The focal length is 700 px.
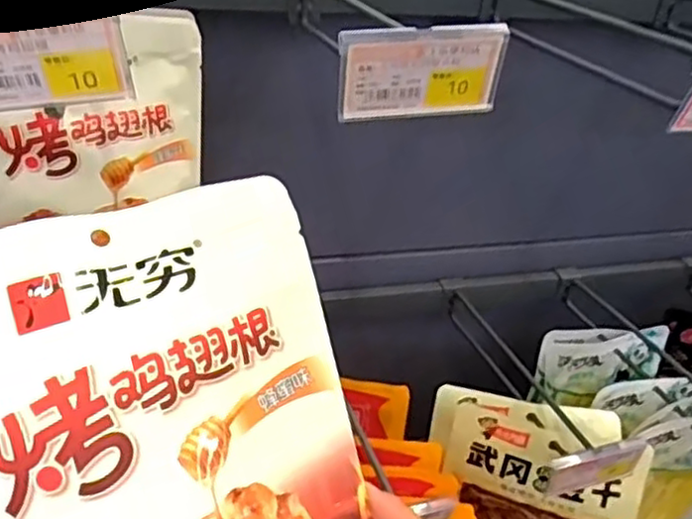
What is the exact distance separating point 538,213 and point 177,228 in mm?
558

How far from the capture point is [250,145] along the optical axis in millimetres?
645

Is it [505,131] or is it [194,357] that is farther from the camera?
[505,131]

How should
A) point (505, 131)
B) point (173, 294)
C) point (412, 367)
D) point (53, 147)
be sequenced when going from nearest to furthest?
point (173, 294), point (53, 147), point (505, 131), point (412, 367)

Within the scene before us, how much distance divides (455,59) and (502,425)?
0.383m

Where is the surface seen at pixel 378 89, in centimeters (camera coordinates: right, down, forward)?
(1.5, -8.1, 33.3)

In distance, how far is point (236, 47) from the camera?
60.0cm

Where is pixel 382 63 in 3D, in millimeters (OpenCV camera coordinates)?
(17, -91, 323)

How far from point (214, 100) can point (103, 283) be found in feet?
1.272

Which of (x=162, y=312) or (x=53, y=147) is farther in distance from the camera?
(x=53, y=147)

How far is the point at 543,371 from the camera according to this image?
75.3cm

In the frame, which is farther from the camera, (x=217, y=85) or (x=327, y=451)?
(x=217, y=85)

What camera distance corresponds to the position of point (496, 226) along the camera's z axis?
0.779 meters

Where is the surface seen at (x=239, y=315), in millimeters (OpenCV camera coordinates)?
(-44, 23, 288)

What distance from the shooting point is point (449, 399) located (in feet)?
2.099

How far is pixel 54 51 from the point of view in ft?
0.934

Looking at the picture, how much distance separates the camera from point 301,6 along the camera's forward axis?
56.4cm

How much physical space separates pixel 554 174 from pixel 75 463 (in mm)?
606

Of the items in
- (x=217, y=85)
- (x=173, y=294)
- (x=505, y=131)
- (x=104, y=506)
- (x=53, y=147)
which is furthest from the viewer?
(x=505, y=131)

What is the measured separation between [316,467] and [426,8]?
45.6cm

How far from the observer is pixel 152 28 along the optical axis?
493mm

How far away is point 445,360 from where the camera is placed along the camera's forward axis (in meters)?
0.826

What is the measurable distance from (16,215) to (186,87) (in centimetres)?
15.2
